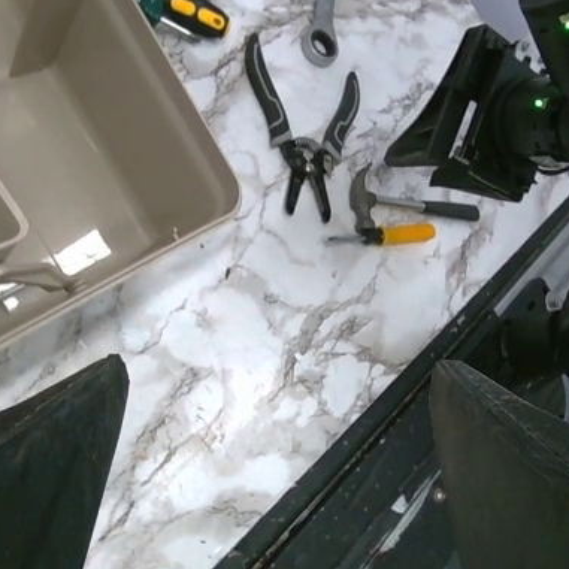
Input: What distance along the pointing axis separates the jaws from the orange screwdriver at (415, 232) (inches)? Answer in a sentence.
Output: In the gripper's forward direction, the gap from the tips to the orange screwdriver at (415, 232) measures 12.7 in.
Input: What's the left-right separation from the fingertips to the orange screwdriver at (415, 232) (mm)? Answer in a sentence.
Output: To be in line with the orange screwdriver at (415, 232), the fingertips should slide 110 mm right.
